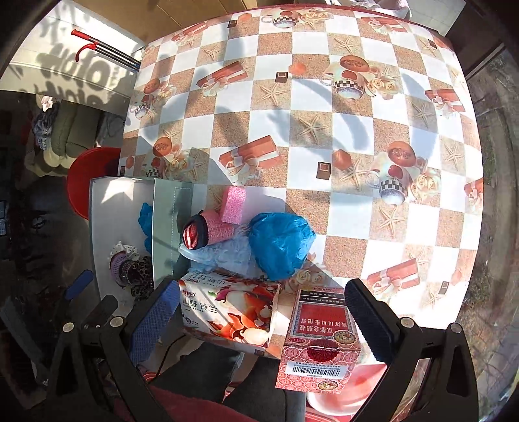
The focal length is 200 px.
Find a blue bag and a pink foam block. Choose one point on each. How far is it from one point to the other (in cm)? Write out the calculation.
Blue bag: at (282, 239), depth ~ 25.5 cm
Pink foam block: at (233, 198), depth ~ 24.6 cm
Difference in the image plane ~ 8.0 cm
Depth difference = 25.5 - 24.6 = 0.9 cm
Distance = sqrt(difference in the image plane**2 + depth difference**2) = sqrt(8.0**2 + 0.9**2) = 8.1 cm
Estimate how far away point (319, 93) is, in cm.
26.2
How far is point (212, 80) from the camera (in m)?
0.301
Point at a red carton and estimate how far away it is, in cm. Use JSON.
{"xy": [321, 348], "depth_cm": 15.5}
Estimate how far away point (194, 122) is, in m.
0.319
